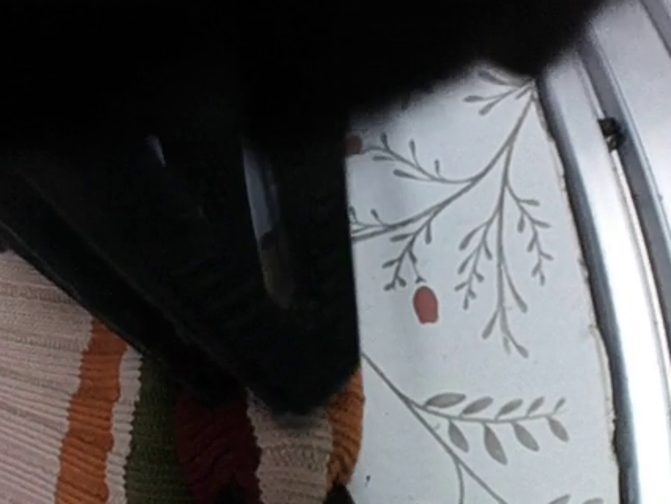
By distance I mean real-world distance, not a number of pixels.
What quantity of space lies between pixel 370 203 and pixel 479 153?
0.097 feet

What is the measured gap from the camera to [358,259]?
0.125 meters

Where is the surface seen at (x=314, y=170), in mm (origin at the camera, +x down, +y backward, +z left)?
(-11, -76, 3)

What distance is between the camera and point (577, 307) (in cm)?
10.9

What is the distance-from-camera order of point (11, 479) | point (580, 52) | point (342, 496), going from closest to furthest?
point (342, 496) < point (11, 479) < point (580, 52)

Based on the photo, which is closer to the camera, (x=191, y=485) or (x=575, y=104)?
(x=191, y=485)

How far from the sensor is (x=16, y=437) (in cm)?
11.3

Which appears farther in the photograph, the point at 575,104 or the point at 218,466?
the point at 575,104

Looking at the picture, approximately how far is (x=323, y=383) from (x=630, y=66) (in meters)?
0.118

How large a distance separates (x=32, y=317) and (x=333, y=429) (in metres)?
0.083

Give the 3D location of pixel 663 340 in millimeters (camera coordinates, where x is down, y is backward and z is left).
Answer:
(20, -103, -73)

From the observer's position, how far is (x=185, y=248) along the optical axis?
0.060 metres

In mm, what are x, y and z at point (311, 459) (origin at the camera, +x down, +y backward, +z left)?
(34, -83, 4)

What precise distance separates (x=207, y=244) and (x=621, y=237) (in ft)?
0.314

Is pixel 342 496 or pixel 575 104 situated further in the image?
pixel 575 104

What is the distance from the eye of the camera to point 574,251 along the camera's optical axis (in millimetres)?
114

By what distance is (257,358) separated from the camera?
0.069 m

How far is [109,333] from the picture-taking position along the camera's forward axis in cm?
11.5

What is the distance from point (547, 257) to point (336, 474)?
0.214ft

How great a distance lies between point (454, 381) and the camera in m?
0.110

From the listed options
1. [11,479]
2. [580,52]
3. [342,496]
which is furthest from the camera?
[580,52]

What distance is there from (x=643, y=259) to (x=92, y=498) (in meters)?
0.135

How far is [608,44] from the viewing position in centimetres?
13.0
